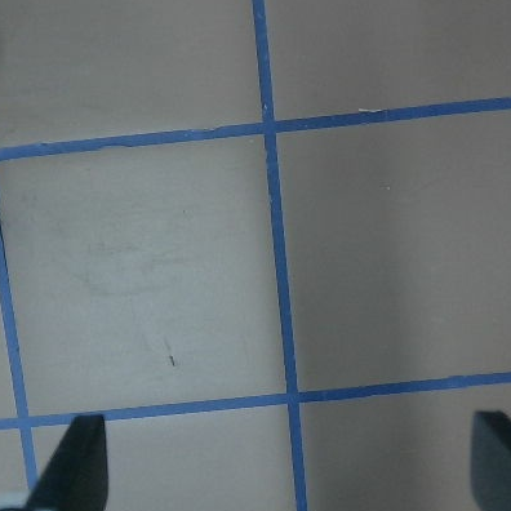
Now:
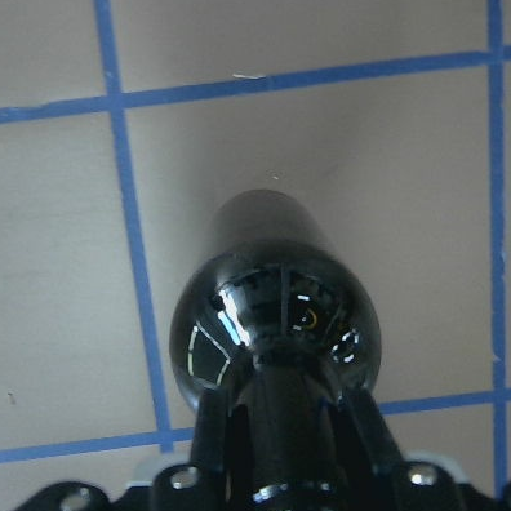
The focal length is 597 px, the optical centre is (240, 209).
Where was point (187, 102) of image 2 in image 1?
[323, 129]
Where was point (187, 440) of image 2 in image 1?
[309, 402]
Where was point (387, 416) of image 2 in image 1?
[473, 385]
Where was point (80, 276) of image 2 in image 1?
[233, 262]
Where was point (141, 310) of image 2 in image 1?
[278, 290]
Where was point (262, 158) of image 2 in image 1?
[378, 172]
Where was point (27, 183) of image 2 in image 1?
[199, 188]
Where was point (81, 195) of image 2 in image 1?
[239, 198]
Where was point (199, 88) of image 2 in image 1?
[332, 119]
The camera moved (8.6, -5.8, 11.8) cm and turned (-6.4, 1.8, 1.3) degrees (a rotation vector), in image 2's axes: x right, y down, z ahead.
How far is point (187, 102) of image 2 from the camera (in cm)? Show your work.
In image 1: (323, 129)
Lens distortion: small
With the camera's turn undone = (323, 129) rotated by (6.4, -1.8, -1.3) degrees = (303, 59)
Disparity in x = 303 - 187 = 116 px
Pixels from centre = 303 - 240 = 63 px
Depth = (focal length · move right - pixels from centre · move ahead) / disparity = (597 · 8.6 - 63 · 11.8) / 116 = (5134.2 - 743.4) / 116 = 4390.8 / 116 = 37.9 cm
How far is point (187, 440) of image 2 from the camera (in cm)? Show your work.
In image 1: (309, 402)
Lens distortion: small
With the camera's turn undone = (309, 402) rotated by (6.4, -1.8, -1.3) degrees = (292, 329)
Disparity in y = 329 - 440 = -111 px
Pixels from centre = 329 - 209 = 120 px
Depth = (focal length · move down - pixels from centre · move ahead) / disparity = (597 · (-5.8) - 120 · 11.8) / (-111) = (-3462.6 - 1416) / (-111) = -4878.6 / (-111) = 44.0 cm
